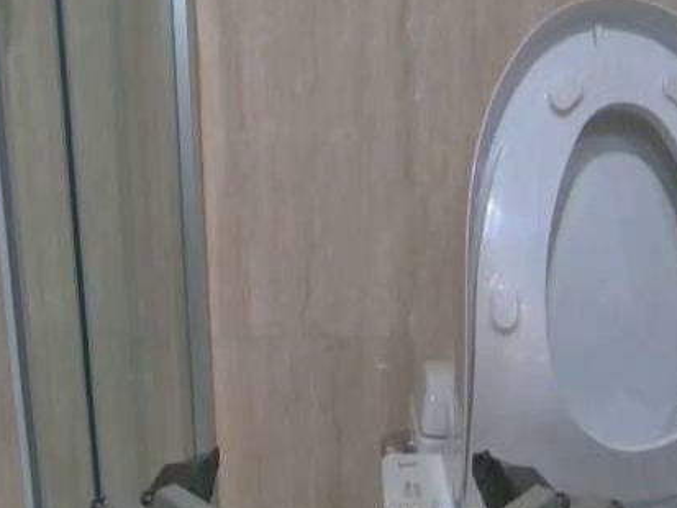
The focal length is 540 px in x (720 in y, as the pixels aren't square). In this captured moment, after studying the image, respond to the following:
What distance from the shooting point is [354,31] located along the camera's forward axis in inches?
36.85

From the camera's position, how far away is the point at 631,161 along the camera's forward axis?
2.220 feet

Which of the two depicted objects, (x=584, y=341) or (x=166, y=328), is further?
(x=166, y=328)

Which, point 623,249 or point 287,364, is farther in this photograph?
point 287,364

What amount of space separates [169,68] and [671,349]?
2.605 ft

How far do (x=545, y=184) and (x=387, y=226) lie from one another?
0.351 m

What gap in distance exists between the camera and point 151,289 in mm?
865

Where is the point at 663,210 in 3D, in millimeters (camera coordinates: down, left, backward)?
(-40, -404, -670)

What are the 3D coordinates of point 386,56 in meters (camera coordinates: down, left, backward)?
(-0.256, -0.080, -0.938)

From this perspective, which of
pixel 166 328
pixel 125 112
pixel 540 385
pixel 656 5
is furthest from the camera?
pixel 166 328

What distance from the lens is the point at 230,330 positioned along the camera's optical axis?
0.978 metres

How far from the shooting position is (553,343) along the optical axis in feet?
2.201

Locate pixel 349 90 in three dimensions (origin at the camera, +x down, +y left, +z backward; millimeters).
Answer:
(-214, -17, -946)

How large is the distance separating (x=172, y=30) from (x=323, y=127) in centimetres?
27.8

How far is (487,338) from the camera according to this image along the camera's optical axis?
2.047 feet

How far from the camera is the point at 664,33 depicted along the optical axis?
681mm

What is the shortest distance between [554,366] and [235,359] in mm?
562

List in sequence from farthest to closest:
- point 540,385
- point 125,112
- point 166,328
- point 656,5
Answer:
point 166,328 → point 125,112 → point 656,5 → point 540,385

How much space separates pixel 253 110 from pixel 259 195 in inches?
4.47

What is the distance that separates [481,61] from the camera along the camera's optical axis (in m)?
0.934

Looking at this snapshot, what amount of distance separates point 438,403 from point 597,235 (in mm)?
280

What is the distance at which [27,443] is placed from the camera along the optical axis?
49.1 centimetres
